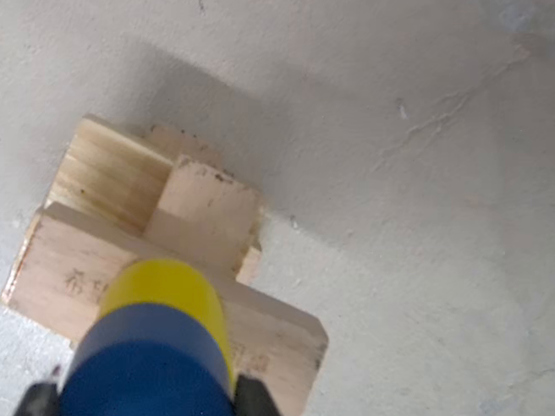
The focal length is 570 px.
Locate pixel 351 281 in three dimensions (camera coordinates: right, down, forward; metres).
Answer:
(0.023, 0.022, 0.223)

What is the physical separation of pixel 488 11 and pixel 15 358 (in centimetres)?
20.8

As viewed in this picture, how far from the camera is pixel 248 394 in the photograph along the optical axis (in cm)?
9.6

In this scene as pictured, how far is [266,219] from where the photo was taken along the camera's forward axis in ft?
0.706

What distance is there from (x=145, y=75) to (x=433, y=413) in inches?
5.96

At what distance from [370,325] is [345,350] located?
0.49 inches

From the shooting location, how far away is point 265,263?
21.8 centimetres

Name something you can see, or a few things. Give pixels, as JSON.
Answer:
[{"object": "yellow cylinder", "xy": [167, 292]}]

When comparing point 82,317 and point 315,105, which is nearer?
point 82,317

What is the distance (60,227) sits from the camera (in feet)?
0.442

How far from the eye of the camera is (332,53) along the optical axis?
0.207 metres

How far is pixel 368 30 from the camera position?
0.207 meters

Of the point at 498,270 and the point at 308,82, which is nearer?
the point at 308,82

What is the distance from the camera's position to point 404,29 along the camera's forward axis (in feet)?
0.686

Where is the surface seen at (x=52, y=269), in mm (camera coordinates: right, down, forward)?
(-55, 14, 136)

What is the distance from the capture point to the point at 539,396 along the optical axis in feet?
0.782

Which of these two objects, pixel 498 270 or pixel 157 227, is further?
pixel 498 270
